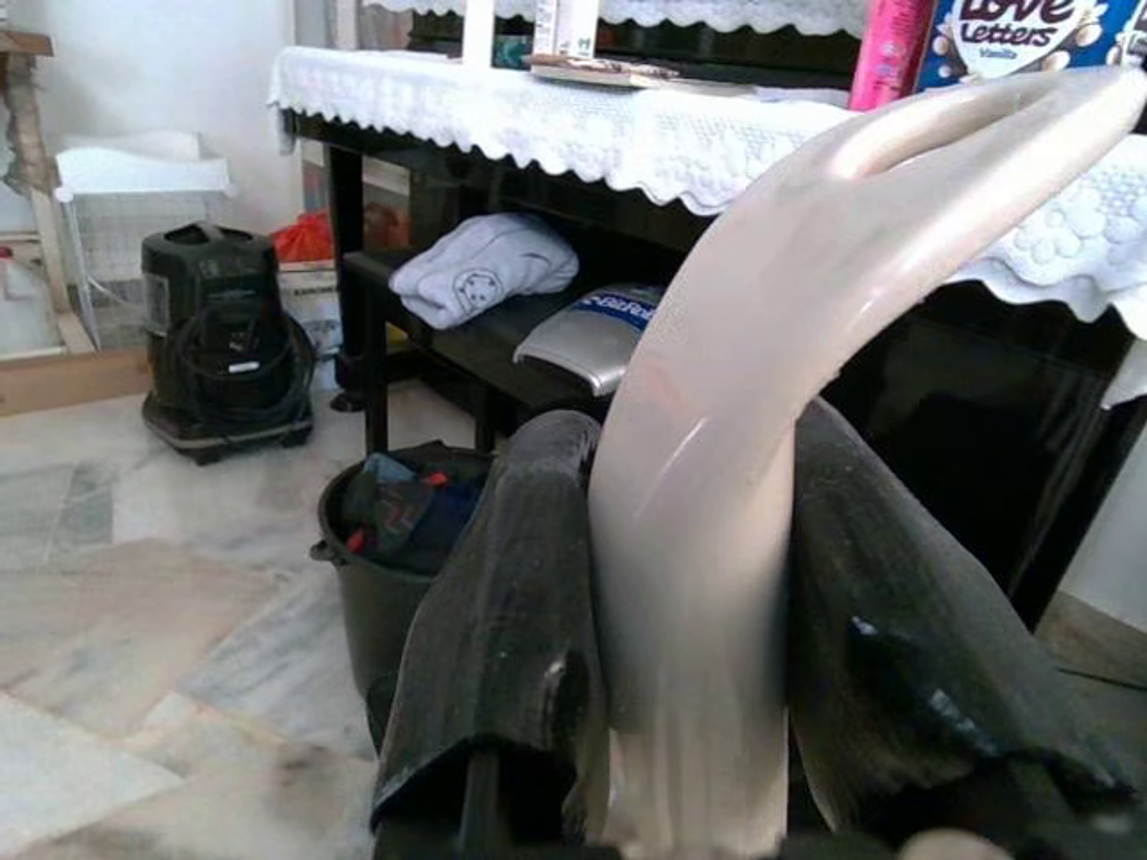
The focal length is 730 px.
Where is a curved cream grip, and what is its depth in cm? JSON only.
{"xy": [735, 332], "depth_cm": 6.1}
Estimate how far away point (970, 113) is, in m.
0.068
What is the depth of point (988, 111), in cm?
6.7
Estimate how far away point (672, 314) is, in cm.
6.8
